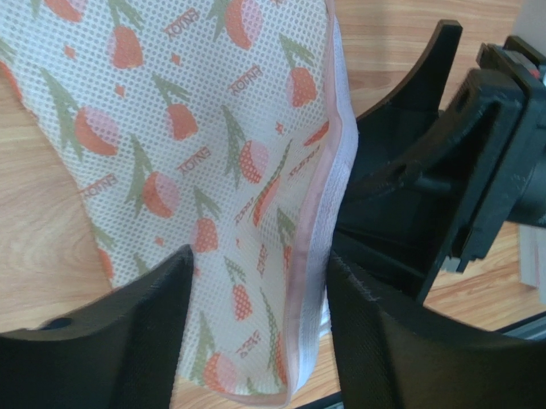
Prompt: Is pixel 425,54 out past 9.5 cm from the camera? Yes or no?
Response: yes

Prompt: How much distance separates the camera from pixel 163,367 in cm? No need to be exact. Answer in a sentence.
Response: Pixel 163,367 sits 10 cm from the camera.

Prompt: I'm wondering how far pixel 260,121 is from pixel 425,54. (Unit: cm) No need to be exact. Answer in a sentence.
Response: Pixel 425,54 and pixel 260,121 sit about 10 cm from each other.

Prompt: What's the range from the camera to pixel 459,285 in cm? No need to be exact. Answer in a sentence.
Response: The range from the camera to pixel 459,285 is 38 cm.

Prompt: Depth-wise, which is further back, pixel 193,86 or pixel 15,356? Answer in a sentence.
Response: As for pixel 193,86 and pixel 15,356, the farther away is pixel 193,86.

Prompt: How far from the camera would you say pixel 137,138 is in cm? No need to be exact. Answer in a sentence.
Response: The distance between the lens and pixel 137,138 is 22 cm.

